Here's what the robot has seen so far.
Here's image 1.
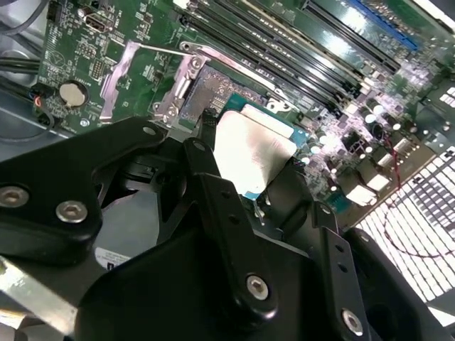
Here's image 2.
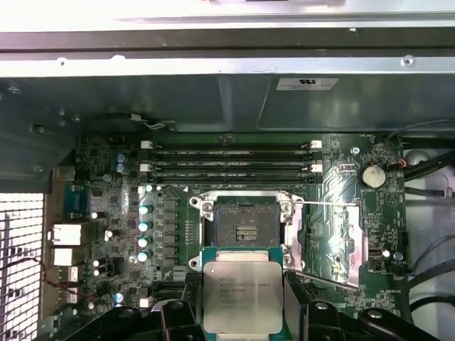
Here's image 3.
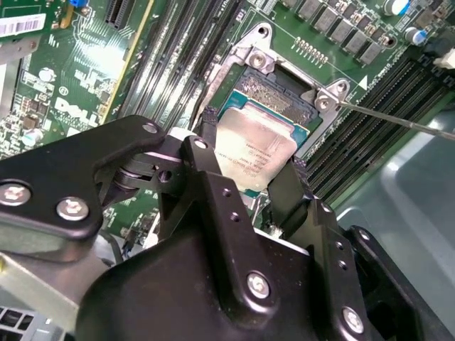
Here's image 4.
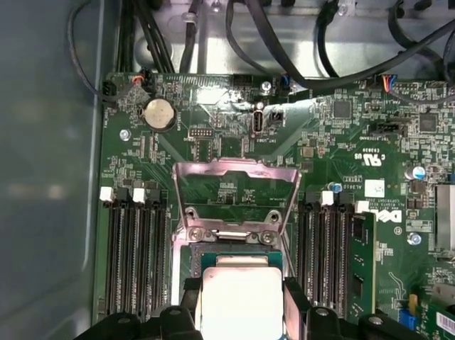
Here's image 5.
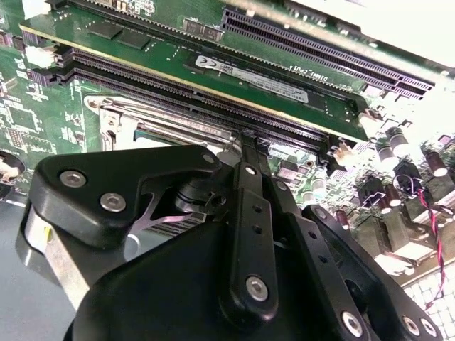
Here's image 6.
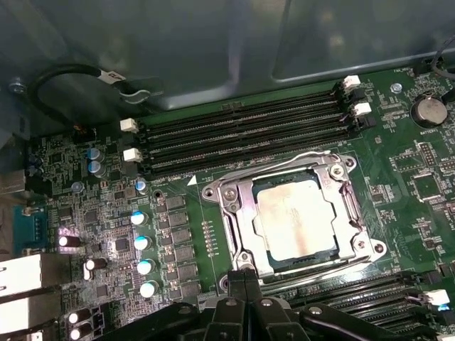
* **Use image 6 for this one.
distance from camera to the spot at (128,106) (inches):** 7
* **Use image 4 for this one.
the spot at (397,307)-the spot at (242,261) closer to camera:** spot at (242,261)
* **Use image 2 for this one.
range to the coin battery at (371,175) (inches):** 10
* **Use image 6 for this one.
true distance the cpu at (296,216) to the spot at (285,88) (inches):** 4
